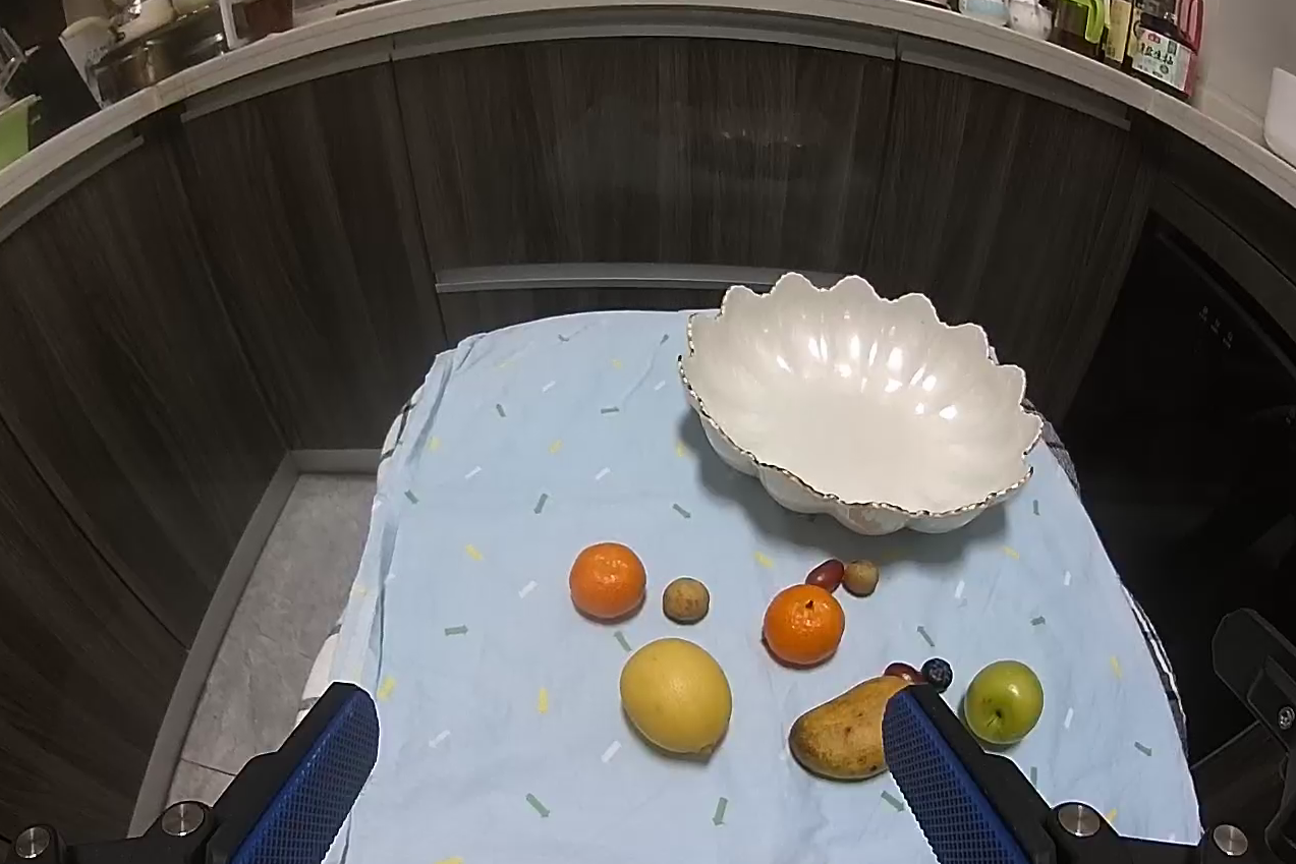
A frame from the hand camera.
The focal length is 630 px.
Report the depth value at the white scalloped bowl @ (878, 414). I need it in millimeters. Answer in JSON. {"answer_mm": 496}
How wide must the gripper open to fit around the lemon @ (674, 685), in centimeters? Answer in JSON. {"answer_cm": 5.4}
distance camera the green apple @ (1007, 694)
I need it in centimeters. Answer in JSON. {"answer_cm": 28.7}
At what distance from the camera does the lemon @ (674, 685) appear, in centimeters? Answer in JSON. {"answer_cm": 29.5}
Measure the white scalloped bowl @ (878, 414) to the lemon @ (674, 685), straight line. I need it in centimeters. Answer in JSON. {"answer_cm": 32.1}
